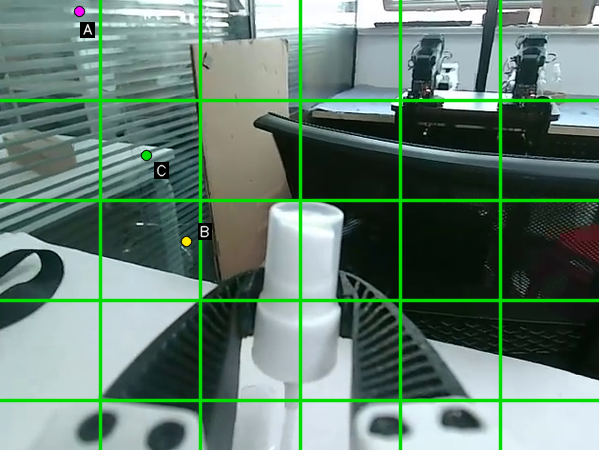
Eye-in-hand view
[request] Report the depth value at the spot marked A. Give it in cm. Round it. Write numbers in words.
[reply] seventy-seven centimetres
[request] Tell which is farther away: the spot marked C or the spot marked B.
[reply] the spot marked B
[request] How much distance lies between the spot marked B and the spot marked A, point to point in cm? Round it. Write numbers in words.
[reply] sixty centimetres
